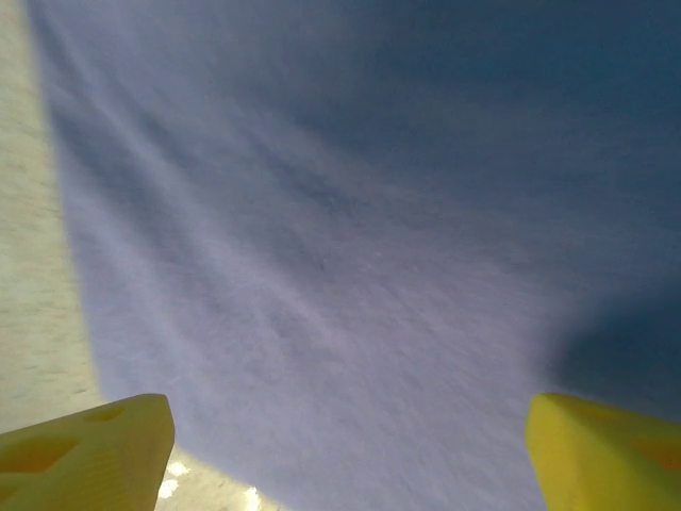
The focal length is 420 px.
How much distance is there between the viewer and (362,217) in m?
0.12

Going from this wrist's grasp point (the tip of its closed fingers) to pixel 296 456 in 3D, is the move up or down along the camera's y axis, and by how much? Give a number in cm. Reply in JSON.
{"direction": "down", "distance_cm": 4.0}

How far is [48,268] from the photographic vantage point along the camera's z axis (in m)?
0.19

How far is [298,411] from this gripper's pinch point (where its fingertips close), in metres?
0.06

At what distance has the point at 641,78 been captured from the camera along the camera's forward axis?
80 mm

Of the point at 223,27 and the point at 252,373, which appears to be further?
the point at 252,373

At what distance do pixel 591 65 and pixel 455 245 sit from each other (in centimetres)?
4.7

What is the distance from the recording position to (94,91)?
142mm

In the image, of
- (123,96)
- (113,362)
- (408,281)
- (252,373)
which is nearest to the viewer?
(408,281)

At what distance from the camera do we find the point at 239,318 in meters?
0.15

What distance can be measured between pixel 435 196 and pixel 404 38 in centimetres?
3.8

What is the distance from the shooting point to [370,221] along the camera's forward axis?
116 millimetres

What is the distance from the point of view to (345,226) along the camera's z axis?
12.1cm

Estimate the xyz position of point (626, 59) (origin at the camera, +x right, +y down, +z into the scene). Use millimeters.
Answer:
(55, -39, 80)

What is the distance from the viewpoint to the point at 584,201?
9.2 cm

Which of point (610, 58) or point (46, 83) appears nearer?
point (610, 58)

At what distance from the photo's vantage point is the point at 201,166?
137mm

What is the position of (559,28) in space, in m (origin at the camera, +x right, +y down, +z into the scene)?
(0.044, -0.047, 0.084)

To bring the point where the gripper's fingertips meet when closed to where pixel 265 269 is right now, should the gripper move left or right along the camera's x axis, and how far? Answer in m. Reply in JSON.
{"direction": "left", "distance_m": 0.027}

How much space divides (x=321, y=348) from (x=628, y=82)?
0.10 m

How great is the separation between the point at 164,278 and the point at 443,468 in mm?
121

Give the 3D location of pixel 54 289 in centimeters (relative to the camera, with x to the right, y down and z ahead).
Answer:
(-13.5, 1.4, 19.4)

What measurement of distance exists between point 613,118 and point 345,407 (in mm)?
108

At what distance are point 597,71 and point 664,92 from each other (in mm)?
13

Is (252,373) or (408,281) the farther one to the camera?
(252,373)

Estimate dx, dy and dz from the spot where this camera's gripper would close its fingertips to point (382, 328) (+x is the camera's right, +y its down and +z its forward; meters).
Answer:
(0.010, -0.015, 0.028)

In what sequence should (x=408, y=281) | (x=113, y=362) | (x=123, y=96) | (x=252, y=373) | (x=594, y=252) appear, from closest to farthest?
(x=594, y=252)
(x=408, y=281)
(x=123, y=96)
(x=252, y=373)
(x=113, y=362)
